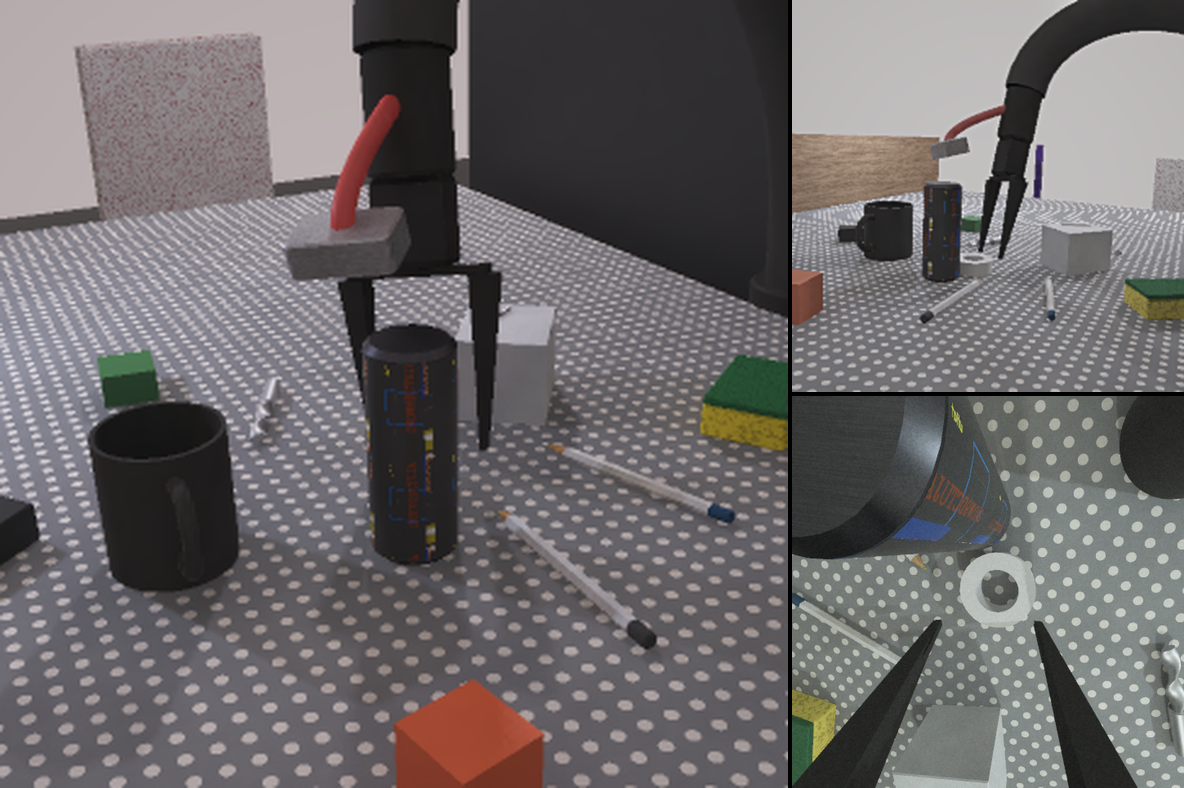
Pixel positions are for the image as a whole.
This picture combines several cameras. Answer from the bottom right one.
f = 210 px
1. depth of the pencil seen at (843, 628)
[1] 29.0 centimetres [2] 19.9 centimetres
[2]
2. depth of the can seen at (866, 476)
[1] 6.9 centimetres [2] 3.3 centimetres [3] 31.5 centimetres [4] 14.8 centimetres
[2]
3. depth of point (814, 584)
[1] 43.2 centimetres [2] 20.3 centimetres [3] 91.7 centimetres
[2]
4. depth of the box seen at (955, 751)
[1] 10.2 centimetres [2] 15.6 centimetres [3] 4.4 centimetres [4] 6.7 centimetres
[2]
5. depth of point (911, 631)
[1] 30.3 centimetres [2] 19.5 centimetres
[2]
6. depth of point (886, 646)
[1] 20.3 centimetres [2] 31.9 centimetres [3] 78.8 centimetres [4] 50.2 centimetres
[1]
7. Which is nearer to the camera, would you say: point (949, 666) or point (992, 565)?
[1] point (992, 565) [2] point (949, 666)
[1]
